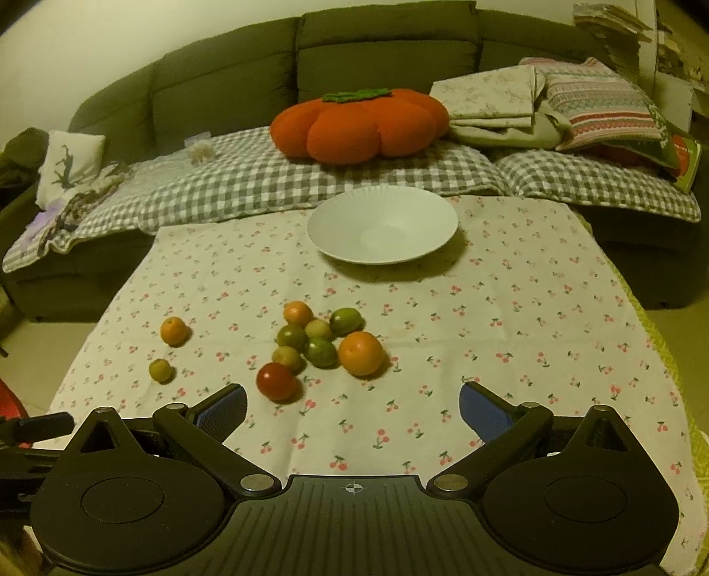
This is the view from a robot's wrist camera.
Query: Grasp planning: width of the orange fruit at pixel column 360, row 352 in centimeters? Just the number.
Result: 4.2
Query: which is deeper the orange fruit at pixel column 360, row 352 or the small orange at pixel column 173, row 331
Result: small orange
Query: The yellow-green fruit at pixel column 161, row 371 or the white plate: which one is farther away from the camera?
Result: white plate
